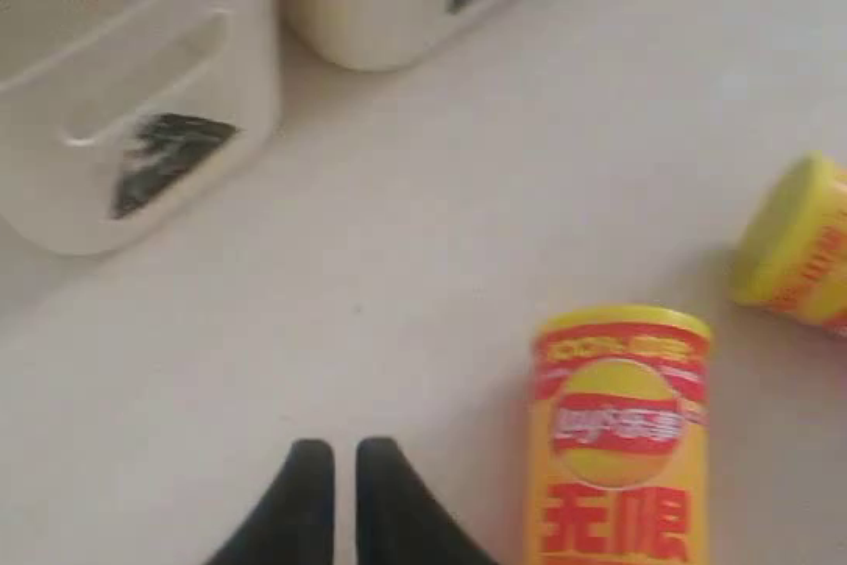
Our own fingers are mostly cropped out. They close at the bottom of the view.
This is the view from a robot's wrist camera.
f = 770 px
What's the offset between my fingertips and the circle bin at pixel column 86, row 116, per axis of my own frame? 0.100 m to the left, 0.048 m up, 0.205 m forward.
